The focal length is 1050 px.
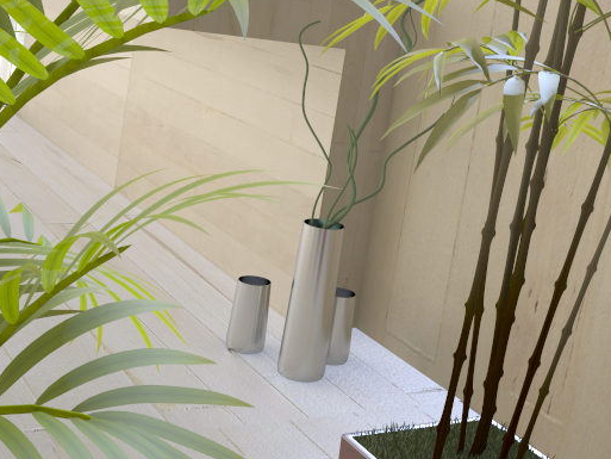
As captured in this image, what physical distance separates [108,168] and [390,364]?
1.48 m

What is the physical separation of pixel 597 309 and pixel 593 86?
36cm

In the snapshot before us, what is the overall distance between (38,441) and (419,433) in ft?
2.34

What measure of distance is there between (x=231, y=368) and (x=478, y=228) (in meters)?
0.52

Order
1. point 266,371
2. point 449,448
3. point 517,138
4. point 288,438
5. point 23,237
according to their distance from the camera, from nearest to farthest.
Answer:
point 517,138
point 449,448
point 288,438
point 266,371
point 23,237

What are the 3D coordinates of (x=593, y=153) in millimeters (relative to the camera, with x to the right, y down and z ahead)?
(474, -123, 1700)

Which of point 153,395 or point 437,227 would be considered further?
point 437,227

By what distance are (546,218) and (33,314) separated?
3.96 ft

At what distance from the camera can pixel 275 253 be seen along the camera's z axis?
2.37 metres

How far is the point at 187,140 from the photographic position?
2811 millimetres

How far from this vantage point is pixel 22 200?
9.82 ft

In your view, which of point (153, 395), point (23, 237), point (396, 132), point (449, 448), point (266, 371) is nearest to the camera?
point (153, 395)

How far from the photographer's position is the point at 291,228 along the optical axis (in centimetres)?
231

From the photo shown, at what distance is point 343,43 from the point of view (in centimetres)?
212

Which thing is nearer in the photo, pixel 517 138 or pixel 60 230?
pixel 517 138

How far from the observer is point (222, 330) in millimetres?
2208

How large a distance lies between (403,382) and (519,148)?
1.69ft

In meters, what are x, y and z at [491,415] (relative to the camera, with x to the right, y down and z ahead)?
(0.20, 0.20, 1.14)

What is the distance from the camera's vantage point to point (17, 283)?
0.66 meters

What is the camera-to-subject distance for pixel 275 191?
2.38 meters

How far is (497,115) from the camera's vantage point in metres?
1.92

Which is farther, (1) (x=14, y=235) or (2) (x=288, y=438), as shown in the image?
(1) (x=14, y=235)

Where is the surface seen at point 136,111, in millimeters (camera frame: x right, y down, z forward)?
(-492, -347, 3140)
